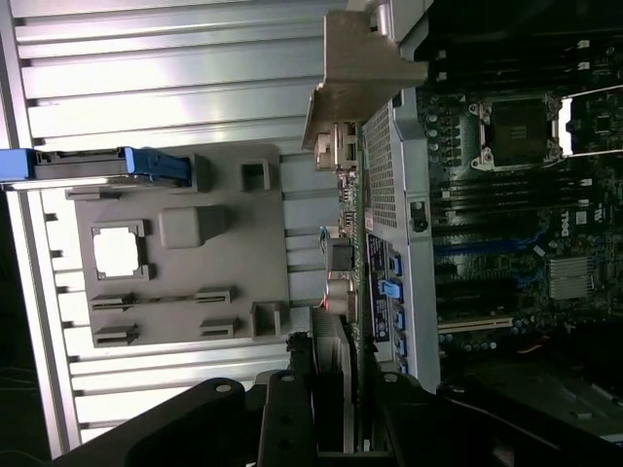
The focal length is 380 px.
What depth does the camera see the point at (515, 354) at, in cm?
Its depth is about 39.8 centimeters.
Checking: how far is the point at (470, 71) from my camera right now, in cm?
38.4 centimeters from the camera.
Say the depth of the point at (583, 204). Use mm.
It's about 396 millimeters away.
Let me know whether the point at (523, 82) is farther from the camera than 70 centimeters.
No.
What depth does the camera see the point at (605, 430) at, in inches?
About 11.2 inches.
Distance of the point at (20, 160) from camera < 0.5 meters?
Yes.
